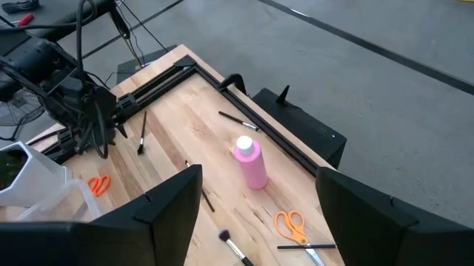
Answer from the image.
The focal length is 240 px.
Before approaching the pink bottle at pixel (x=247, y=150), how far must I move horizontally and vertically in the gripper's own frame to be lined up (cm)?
right by 0.7 cm / down by 11.5 cm
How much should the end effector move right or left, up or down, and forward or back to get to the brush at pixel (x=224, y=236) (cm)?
left by 3.6 cm / down by 30.8 cm / forward by 28.5 cm
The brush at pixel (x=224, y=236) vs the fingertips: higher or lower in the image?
lower
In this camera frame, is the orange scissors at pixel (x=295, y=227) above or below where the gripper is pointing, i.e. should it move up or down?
down
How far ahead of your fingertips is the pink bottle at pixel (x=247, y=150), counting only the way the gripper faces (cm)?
~28.0 cm
